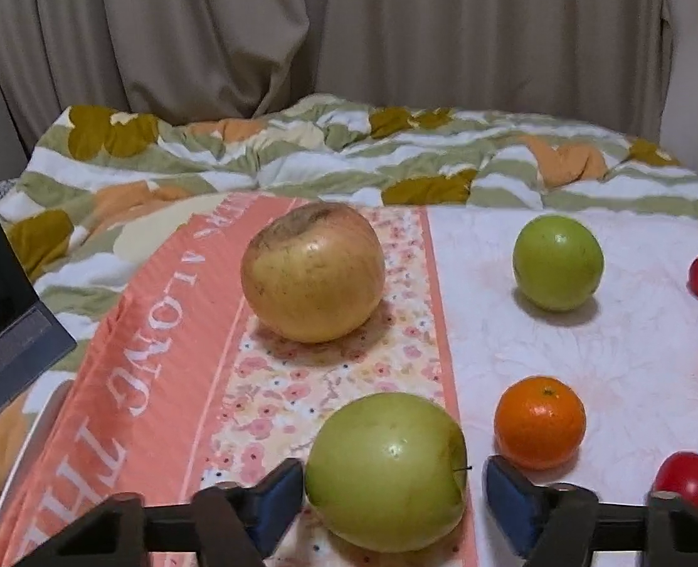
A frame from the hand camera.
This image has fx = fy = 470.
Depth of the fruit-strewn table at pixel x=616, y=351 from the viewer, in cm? Roughly 21.7cm.
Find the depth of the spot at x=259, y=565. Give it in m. Roughly 0.068m.
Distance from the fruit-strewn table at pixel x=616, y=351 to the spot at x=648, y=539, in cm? Roughly 17.5cm.
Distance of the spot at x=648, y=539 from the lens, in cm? Roughly 6.5cm.
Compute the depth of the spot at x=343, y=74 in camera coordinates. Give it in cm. Roughly 135.0cm.
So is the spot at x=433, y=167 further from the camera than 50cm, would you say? Yep.
